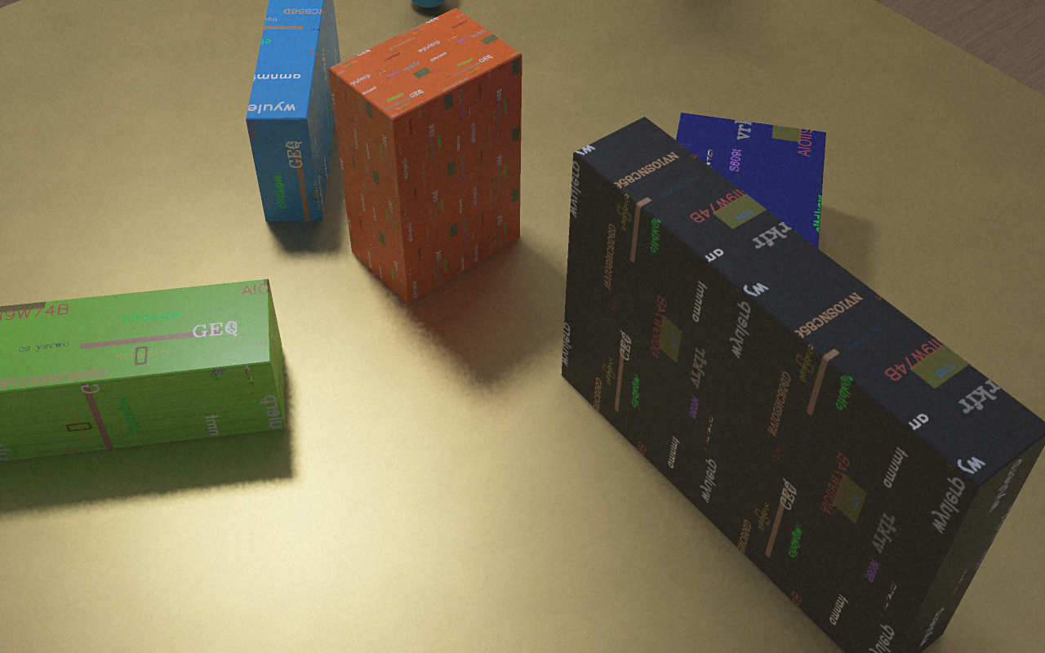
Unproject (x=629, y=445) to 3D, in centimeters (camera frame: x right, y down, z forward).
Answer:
(6.5, 7.2, 76.0)

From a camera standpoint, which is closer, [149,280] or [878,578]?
[878,578]

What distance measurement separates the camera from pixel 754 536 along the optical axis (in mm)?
690

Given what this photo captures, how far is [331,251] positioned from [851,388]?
0.42 meters

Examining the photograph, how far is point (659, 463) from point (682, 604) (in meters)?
0.09

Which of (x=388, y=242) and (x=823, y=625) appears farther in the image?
(x=388, y=242)

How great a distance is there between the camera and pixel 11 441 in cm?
73.4

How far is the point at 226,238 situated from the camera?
876 millimetres

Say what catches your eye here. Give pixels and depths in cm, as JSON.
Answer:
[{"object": "box", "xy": [785, 395], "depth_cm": 60.2}]

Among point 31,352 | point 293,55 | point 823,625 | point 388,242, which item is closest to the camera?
point 823,625

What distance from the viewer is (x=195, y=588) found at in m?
0.69

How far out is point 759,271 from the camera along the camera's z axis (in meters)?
0.60

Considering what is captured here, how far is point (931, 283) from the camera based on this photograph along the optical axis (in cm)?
85.4

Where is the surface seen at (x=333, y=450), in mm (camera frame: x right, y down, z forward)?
(-114, 75, 755)

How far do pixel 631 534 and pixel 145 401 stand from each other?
29.2cm

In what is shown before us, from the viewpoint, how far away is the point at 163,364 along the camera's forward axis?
2.347 ft

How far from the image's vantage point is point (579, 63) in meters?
1.02

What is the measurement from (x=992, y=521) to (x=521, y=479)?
273 mm
